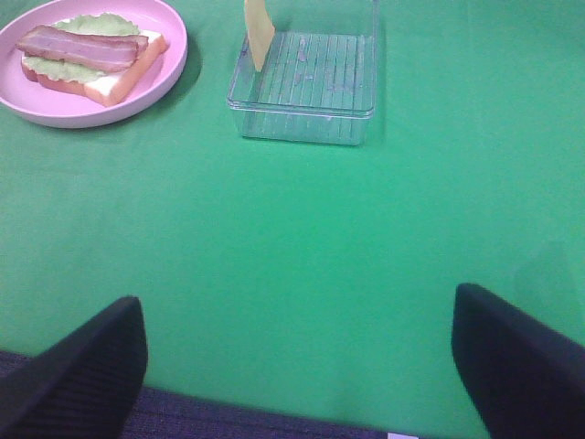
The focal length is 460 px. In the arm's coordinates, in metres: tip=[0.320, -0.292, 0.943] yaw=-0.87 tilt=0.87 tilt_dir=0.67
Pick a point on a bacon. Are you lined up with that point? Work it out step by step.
Bacon: pixel (108, 54)
Where the gripper would land if lowered straight down: (274, 404)
Error right in the picture ≈ -0.174 m
Error up in the picture ≈ 0.333 m
Picture right, in the arm's axes = (cos(yaw), sin(yaw)) = (cos(-0.87), sin(-0.87)) = (0.645, -0.764)
Picture up, in the arm's axes = (-sin(yaw), cos(yaw)) = (0.764, 0.645)
Move = error right * picture right + error up * picture up = -0.174 * (0.645, -0.764) + 0.333 * (0.764, 0.645) = (0.142, 0.348) m
New position = tip + move = (0.320, -0.292) + (0.142, 0.348) = (0.462, 0.056) m
Length of the move = sqrt(0.142^2 + 0.348^2) = 0.376 m
Lined up (within 0.02 m)? 0.376 >= 0.02, so no
